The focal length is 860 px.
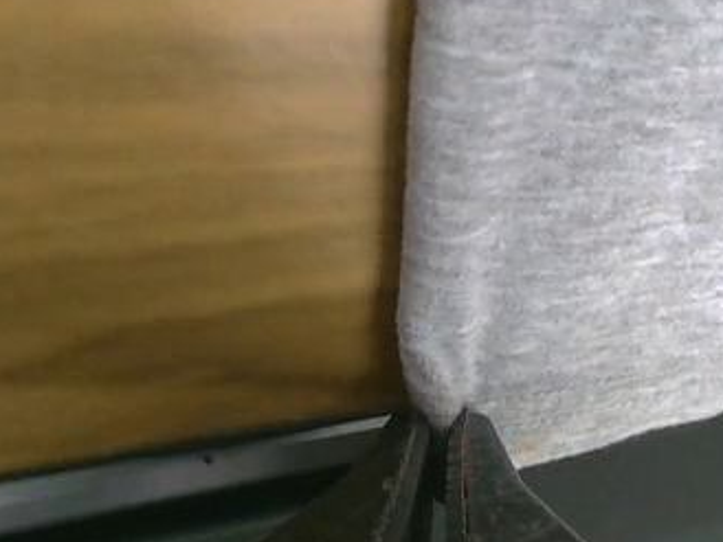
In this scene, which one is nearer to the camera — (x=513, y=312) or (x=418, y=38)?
(x=418, y=38)

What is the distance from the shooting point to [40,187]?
0.354 feet

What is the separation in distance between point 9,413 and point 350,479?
1.96 inches

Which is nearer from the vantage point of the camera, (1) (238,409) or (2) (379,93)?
(2) (379,93)

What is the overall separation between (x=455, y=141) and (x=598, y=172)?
2.5 cm

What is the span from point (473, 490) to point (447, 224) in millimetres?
40

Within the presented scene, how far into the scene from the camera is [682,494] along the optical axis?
19.5 cm

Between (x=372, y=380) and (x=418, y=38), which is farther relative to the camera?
(x=372, y=380)

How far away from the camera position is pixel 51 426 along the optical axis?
12.7cm

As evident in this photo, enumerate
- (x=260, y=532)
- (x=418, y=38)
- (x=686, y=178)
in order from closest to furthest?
(x=418, y=38) → (x=686, y=178) → (x=260, y=532)

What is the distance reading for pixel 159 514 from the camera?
144 mm

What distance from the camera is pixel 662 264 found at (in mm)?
141

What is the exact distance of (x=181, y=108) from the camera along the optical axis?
0.355 ft

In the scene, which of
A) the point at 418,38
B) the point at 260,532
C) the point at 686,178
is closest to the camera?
the point at 418,38

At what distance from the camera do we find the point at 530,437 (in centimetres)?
15.4

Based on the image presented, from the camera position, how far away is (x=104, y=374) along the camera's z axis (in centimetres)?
12.5

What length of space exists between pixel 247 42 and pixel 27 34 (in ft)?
0.077

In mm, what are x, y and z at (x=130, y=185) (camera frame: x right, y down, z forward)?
(-28, -10, 112)

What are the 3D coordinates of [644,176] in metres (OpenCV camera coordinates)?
(0.044, -0.015, 0.130)

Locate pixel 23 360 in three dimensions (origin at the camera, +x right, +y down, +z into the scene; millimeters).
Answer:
(-45, 12, 120)

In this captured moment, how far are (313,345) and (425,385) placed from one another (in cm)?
1.9

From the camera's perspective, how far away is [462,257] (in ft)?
0.416

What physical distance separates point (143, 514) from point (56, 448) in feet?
0.068
